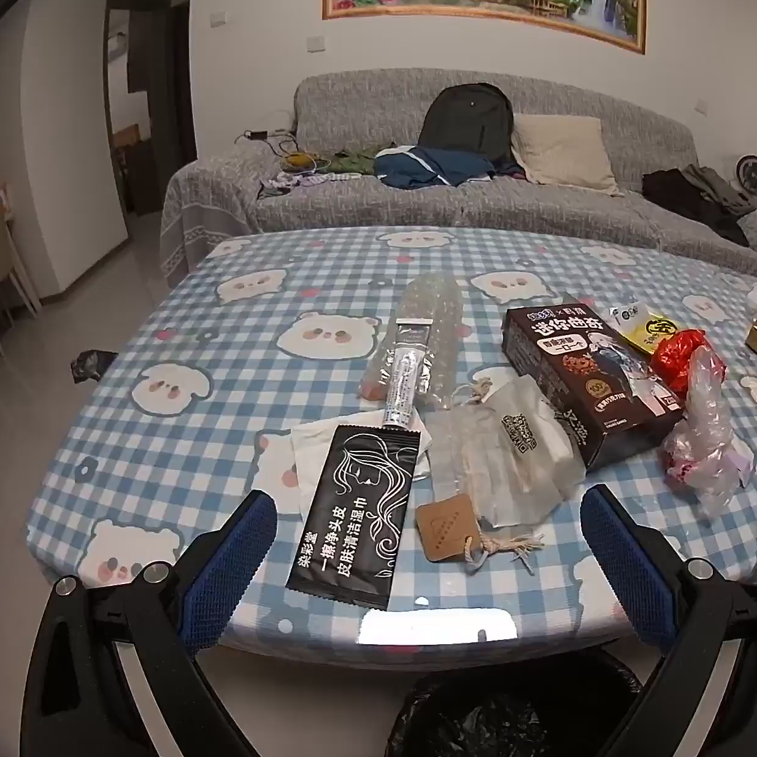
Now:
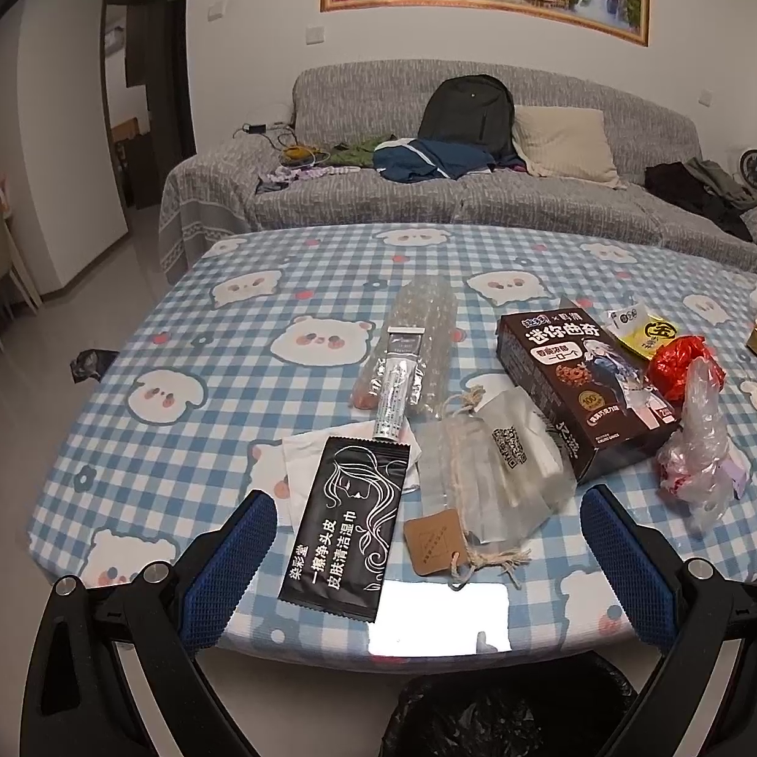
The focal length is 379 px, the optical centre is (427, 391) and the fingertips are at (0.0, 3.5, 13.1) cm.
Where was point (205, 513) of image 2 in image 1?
[211, 502]
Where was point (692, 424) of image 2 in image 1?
[697, 410]
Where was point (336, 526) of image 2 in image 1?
[347, 512]
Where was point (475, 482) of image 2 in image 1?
[486, 467]
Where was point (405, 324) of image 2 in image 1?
[413, 316]
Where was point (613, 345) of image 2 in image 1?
[617, 338]
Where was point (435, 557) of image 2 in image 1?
[448, 542]
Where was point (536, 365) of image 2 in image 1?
[543, 355]
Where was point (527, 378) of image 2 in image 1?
[533, 369]
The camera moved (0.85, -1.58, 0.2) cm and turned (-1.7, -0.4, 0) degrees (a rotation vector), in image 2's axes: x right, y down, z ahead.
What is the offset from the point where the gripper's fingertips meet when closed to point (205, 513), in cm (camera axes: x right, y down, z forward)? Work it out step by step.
Match in image 1: (211, 502)
Lens distortion: too large to triangulate
Depth ≈ 22.3 cm
Right of the camera ≈ -15.6 cm
Down from the camera ≈ 8.6 cm
Offset = (right, down, depth) - fingertips = (-15.6, 8.6, 22.3) - (0.0, 3.5, 13.1) = (-15.6, 5.1, 9.2) cm
If I closed now, would that point be between the fingertips? no
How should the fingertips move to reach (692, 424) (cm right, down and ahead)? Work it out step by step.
Match in image 1: (697, 410)
Lens distortion: too large to triangulate
Depth ≈ 22.2 cm
Right of the camera ≈ 19.1 cm
Down from the camera ≈ 2.4 cm
Offset = (right, down, depth) - fingertips = (19.1, 2.4, 22.2) - (0.0, 3.5, 13.1) = (19.1, -1.1, 9.1) cm
If I closed now, would that point be between the fingertips? no
